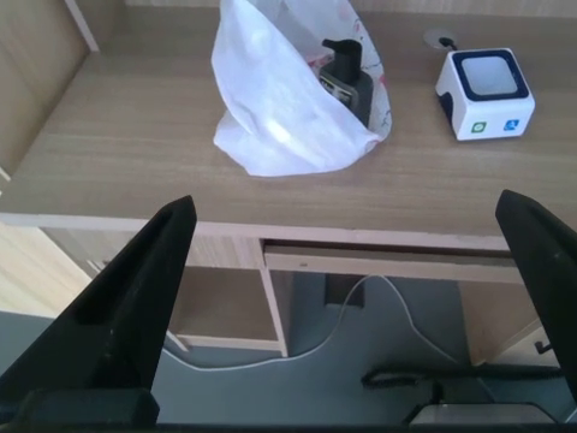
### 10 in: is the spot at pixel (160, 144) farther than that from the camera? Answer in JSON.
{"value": true}

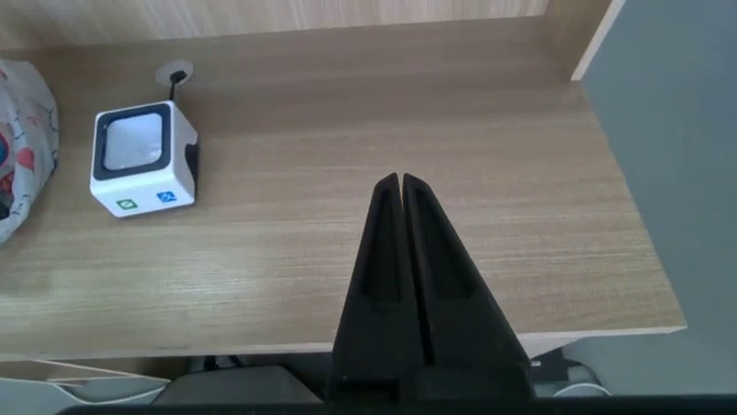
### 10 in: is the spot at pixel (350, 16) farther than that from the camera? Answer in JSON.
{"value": true}

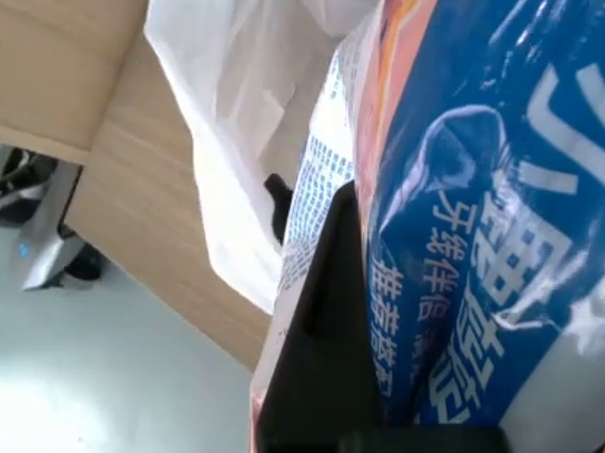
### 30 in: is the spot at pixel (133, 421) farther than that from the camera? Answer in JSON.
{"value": true}

